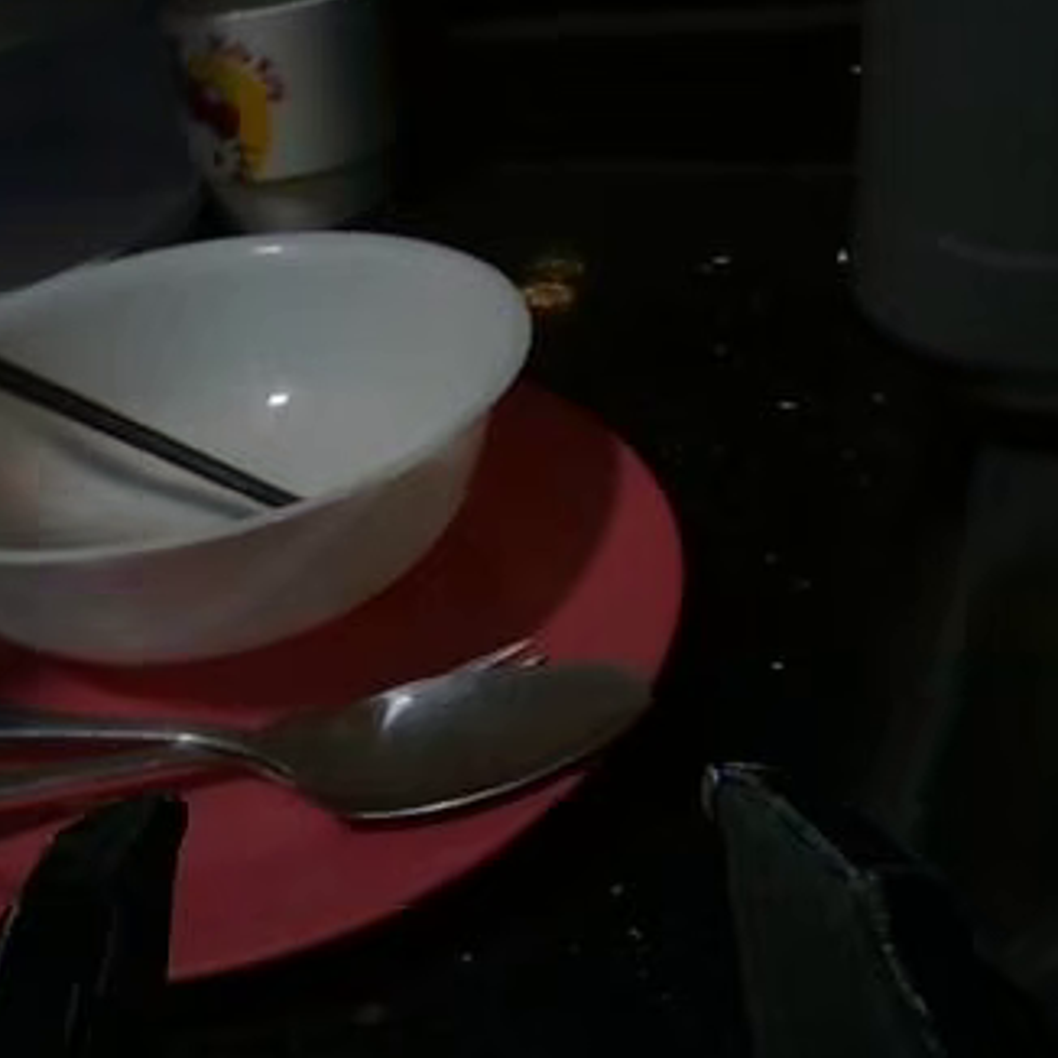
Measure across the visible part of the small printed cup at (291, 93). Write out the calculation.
True size ≈ 7.3 cm
Edges: (187, 99), (391, 88)
Apparent size = √((391 − 187)² + (99 − 88)²) = 204 px
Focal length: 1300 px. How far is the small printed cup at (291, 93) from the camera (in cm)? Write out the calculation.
Distance = focal length × true size ÷ apparent size = 1300 × 7.3 ÷ 204 = 46.5 cm
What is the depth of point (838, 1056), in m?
0.08
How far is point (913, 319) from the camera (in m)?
0.34
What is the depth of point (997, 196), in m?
0.31
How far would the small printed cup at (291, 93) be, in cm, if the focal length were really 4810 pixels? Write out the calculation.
Distance = focal length × true size ÷ apparent size = 4810 × 7.3 ÷ 204 = 172.1 cm
